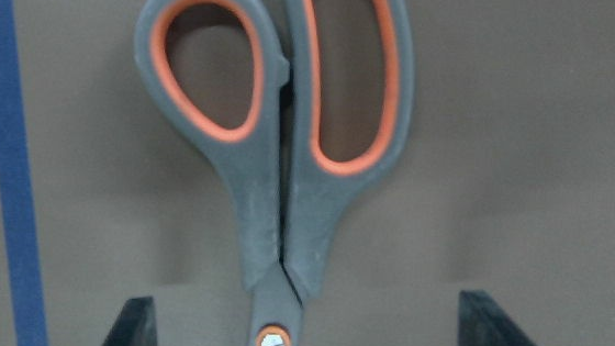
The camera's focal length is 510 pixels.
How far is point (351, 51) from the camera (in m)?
0.15
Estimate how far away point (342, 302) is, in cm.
16.2
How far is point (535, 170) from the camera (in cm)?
15.8
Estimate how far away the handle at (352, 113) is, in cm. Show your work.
Real span ≈ 3.4 cm
Edge pixels: (296, 114), (410, 113)
Span in the image = sqrt((410 - 296)^2 + (114 - 113)^2) = 114 px
Distance = focal length * real span / span in the image = 510 * 3.4 / 114 = 15.2 cm
